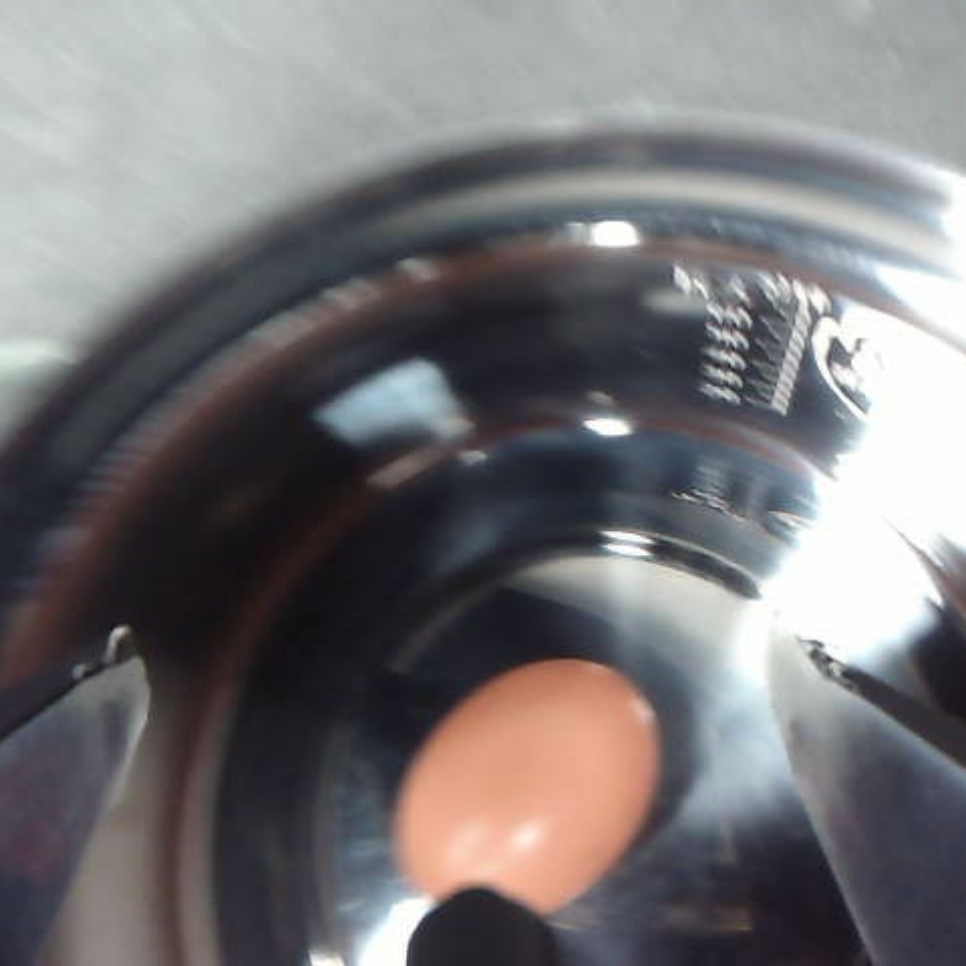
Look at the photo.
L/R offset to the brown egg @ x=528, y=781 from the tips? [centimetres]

Right by 1.2 centimetres.

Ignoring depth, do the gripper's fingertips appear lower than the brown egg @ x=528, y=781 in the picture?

No.

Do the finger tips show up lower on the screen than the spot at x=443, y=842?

No.

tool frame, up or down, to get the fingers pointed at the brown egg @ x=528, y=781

Down.

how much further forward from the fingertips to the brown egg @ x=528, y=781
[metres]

0.023 metres.

